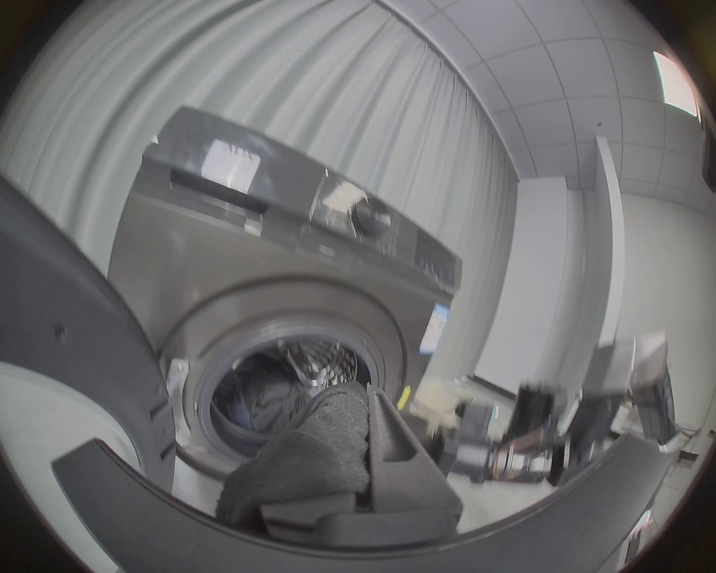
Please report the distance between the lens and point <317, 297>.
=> Estimated at 26.1 cm.
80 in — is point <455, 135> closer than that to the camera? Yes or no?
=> yes
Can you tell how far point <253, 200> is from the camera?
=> Depth: 18.7 cm.
